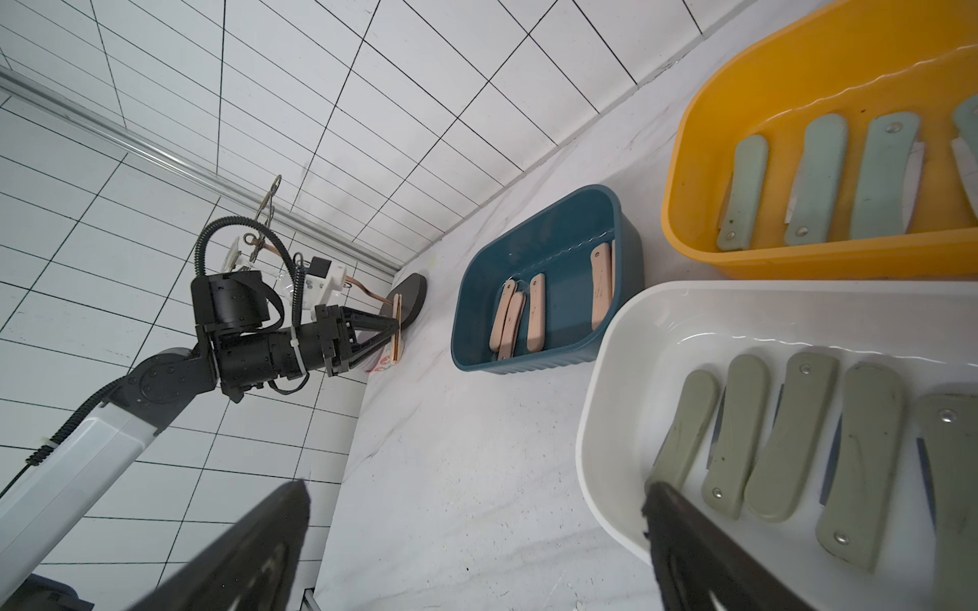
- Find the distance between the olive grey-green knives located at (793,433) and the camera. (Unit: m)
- 0.205 meters, roughly.
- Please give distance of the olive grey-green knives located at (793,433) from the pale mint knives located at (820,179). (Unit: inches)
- 6.4 inches or so.
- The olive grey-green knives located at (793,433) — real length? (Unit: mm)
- Somewhere around 99 millimeters.
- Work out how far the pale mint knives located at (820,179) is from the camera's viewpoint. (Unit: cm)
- The camera is 23.6 centimeters from the pale mint knives located at (820,179).
